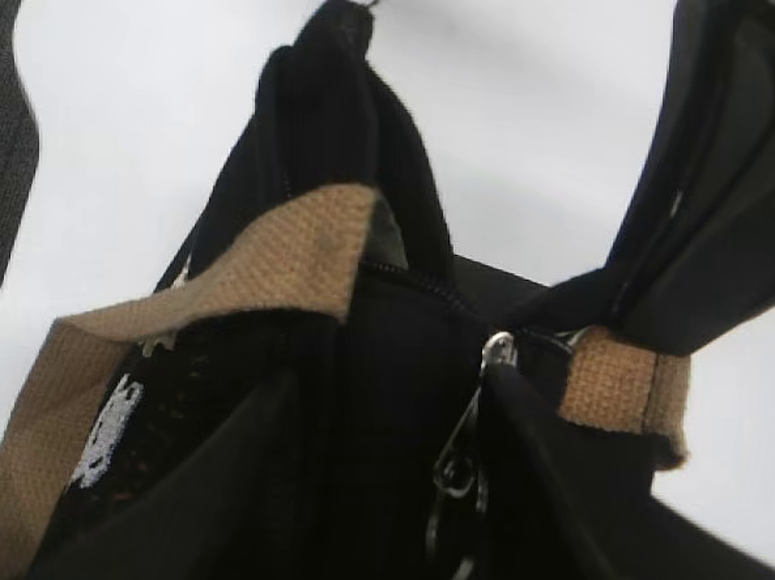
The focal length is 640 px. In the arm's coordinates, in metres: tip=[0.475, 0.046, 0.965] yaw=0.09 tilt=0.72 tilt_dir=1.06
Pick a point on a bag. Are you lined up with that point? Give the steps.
Bag: pixel (228, 460)
Spot straight below the gripper: (394, 424)
Gap right in the picture ~ -0.035 m
Gap up in the picture ~ -0.003 m
Picture right, in the arm's axes = (cos(yaw), sin(yaw)) = (cos(0.09), sin(0.09)) = (0.996, 0.090)
Picture up, in the arm's axes = (-sin(yaw), cos(yaw)) = (-0.090, 0.996)
Move = gap right * picture right + gap up * picture up = -0.035 * (0.996, 0.090) + (-0.003) * (-0.090, 0.996) = (-0.035, -0.006) m
Goal = tip + move = (0.475, 0.046) + (-0.035, -0.006) = (0.440, 0.040) m
Length of the move = sqrt((-0.035)**2 + (-0.006)**2) = 0.036 m
Lined up (within 0.02 m)? 0.036 >= 0.02, so no
